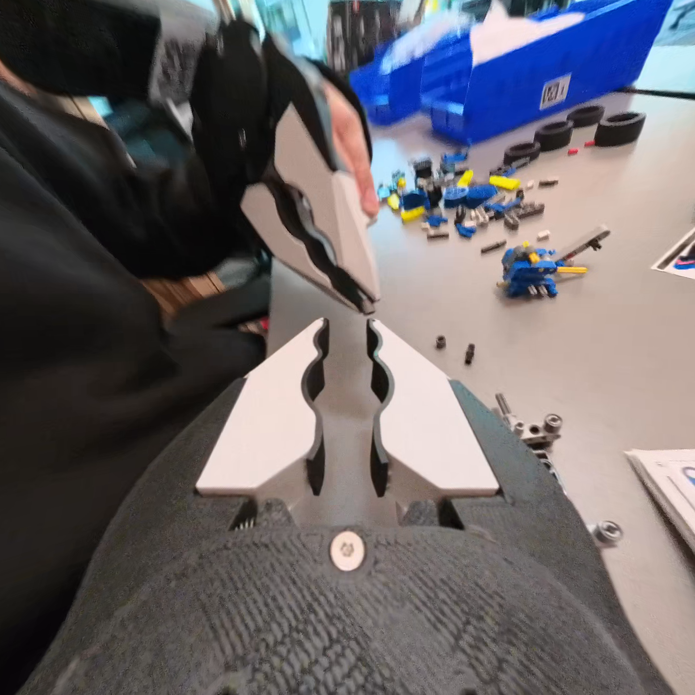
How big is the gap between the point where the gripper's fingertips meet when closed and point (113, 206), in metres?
0.302

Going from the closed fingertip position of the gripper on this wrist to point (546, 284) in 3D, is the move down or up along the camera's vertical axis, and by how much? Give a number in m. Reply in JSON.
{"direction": "up", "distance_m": 0.035}

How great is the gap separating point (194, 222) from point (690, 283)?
1.378 feet

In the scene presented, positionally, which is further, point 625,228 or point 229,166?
point 625,228

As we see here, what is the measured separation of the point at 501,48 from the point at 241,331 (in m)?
0.635

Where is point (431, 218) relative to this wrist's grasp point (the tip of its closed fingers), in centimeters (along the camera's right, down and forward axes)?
(10.2, -14.3, 20.3)

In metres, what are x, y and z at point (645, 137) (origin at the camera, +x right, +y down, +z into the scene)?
(0.354, -0.250, 0.347)

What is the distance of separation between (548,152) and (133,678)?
55.2cm

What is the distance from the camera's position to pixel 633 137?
0.343 m

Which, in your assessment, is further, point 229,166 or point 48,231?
point 48,231

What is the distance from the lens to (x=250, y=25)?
0.141 m

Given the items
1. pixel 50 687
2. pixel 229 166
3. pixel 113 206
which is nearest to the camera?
pixel 50 687

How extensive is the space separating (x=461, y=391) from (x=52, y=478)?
8.55 inches

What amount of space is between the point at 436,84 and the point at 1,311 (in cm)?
74.3

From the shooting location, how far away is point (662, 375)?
169mm

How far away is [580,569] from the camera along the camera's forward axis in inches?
2.01

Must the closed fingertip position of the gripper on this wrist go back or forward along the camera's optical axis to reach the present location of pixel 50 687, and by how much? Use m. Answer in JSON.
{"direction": "back", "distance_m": 0.113}

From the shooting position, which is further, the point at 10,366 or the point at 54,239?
the point at 54,239

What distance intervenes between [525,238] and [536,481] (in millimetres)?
295

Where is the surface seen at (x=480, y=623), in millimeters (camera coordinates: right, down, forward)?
(19, 40, 42)

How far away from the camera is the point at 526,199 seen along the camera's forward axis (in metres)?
0.335

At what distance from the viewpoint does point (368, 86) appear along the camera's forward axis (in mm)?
811

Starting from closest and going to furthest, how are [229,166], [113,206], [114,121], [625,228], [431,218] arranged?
[229,166]
[625,228]
[113,206]
[431,218]
[114,121]

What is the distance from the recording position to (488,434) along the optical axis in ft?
0.246

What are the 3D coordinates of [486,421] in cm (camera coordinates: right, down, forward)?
(3.8, 2.0, 7.9)

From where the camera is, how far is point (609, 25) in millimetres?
397

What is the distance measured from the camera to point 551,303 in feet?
0.745
